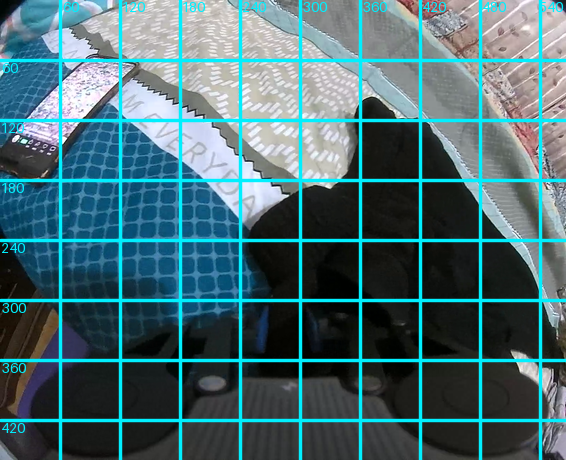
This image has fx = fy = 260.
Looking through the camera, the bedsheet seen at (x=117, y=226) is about 0.138 metres away.
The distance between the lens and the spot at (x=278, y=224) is 0.166 metres.
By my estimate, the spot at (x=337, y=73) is 0.317 metres from the camera.
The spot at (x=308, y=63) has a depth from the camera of 0.289 metres.
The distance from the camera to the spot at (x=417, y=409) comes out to 0.047 metres.
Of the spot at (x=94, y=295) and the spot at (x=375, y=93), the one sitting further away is the spot at (x=375, y=93).
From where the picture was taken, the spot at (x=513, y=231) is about 0.434 metres away.
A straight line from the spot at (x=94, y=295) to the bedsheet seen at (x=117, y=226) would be 0.045 metres long.
